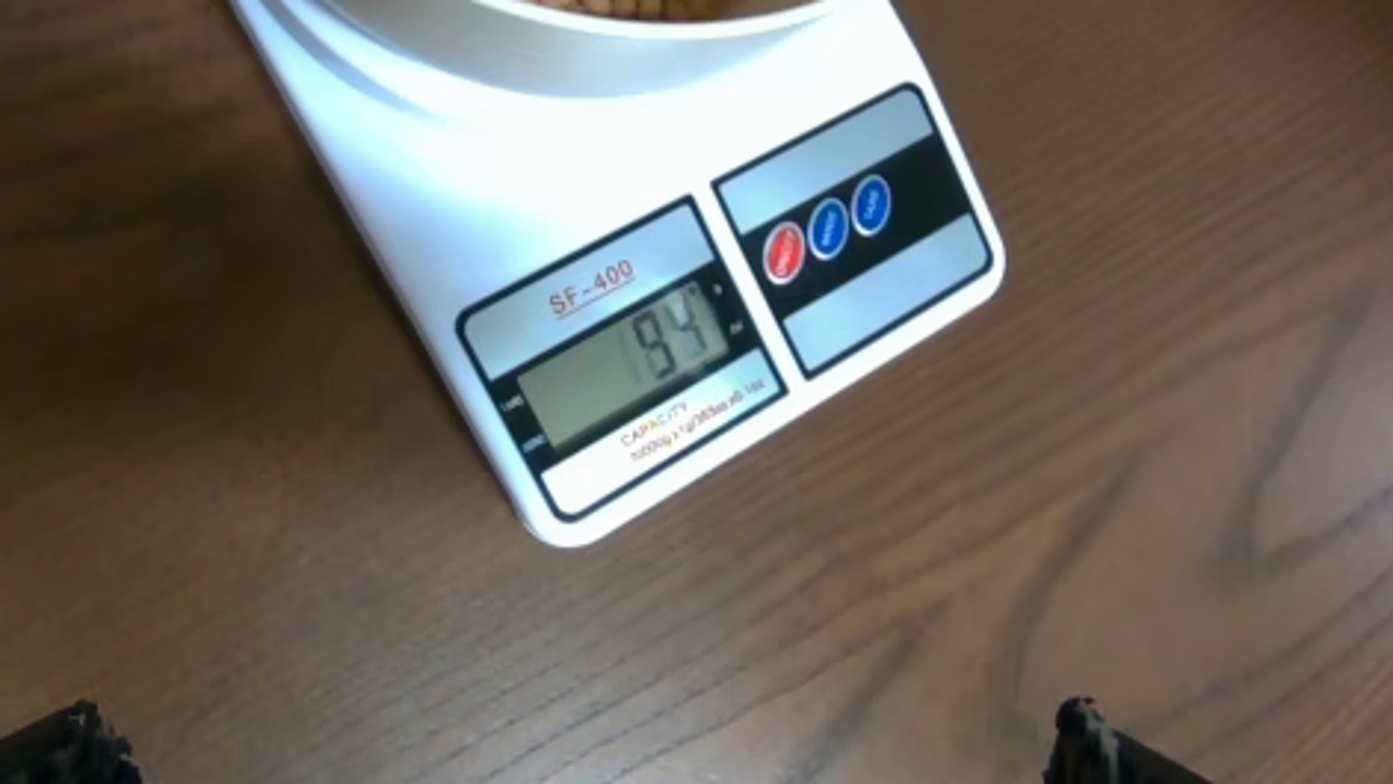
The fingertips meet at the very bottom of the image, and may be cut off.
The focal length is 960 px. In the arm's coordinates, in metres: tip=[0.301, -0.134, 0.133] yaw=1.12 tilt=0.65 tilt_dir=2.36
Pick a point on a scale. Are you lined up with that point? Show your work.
Scale: pixel (669, 255)
Spot straight below the gripper: (453, 665)
Gap right in the image ≈ 0.046 m
Gap up in the image ≈ 0.097 m
Image right, in the arm's axes = (cos(yaw), sin(yaw)) = (cos(1.12), sin(1.12)) = (0.436, 0.900)
Image up, in the arm's axes = (-sin(yaw), cos(yaw)) = (-0.900, 0.436)
Move = gap right * image right + gap up * image up = 0.046 * (0.436, 0.900) + 0.097 * (-0.900, 0.436) = (-0.067, 0.084) m
Target = tip + move = (0.301, -0.134) + (-0.067, 0.084) = (0.234, -0.050) m
Distance to move = sqrt((-0.067)^2 + 0.084^2) = 0.107 m
Lined up (within 0.02 m)? 0.107 >= 0.02, so no
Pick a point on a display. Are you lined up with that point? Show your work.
Display: pixel (658, 347)
Spot straight below the gripper: (453, 665)
Gap right in the image ≈ 0.045 m
Gap up in the image ≈ 0.075 m
Image right, in the arm's axes = (cos(yaw), sin(yaw)) = (cos(1.12), sin(1.12)) = (0.436, 0.900)
Image up, in the arm's axes = (-sin(yaw), cos(yaw)) = (-0.900, 0.436)
Move = gap right * image right + gap up * image up = 0.045 * (0.436, 0.900) + 0.075 * (-0.900, 0.436) = (-0.048, 0.073) m
Target = tip + move = (0.301, -0.134) + (-0.048, 0.073) = (0.253, -0.061) m
Distance to move = sqrt((-0.048)^2 + 0.073^2) = 0.087 m
Lined up (within 0.02 m)? 0.087 >= 0.02, so no
